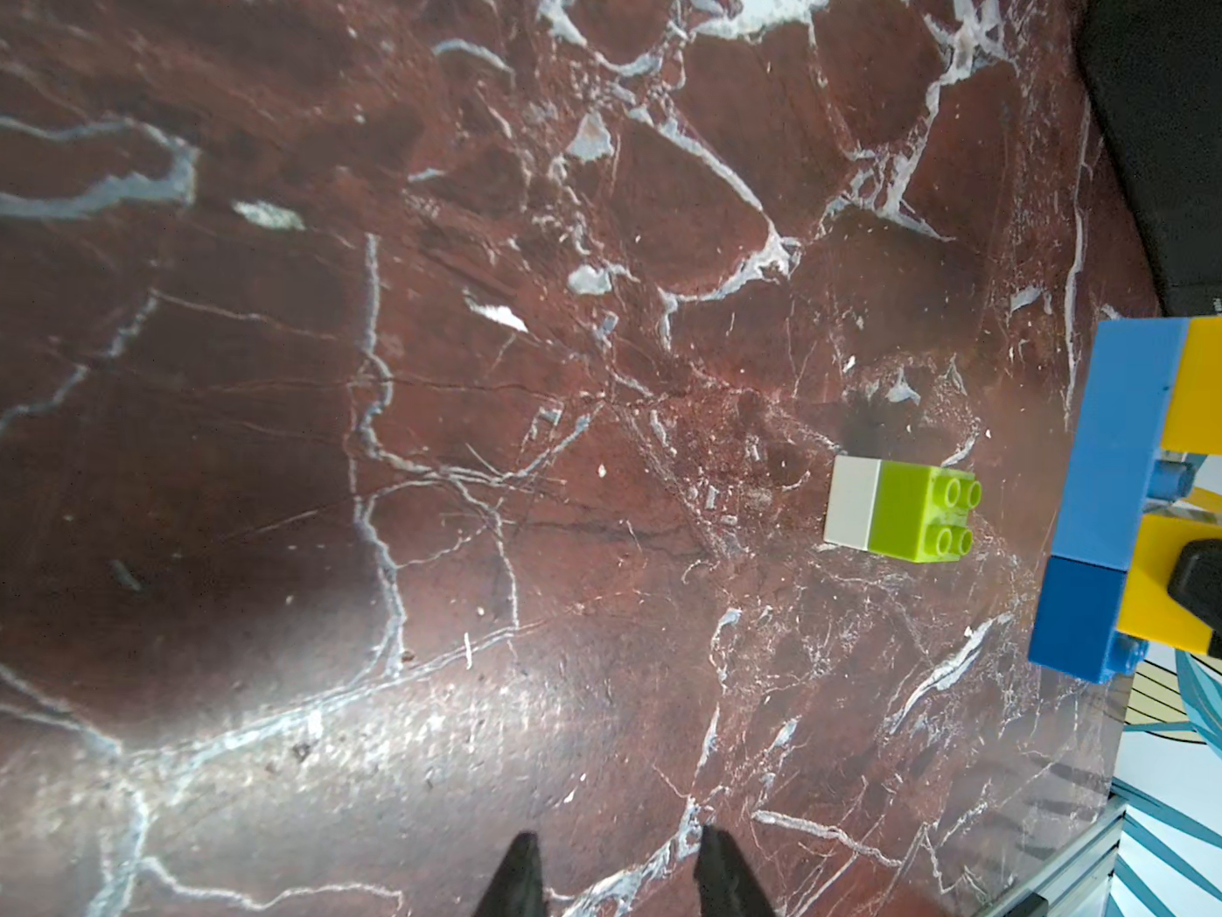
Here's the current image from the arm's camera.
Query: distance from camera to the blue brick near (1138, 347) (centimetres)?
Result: 16.4 centimetres
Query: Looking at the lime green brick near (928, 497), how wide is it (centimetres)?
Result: 3.4 centimetres
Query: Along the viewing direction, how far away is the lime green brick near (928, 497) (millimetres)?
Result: 200 millimetres
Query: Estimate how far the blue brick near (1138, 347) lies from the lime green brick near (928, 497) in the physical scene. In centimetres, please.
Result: 6.6 centimetres
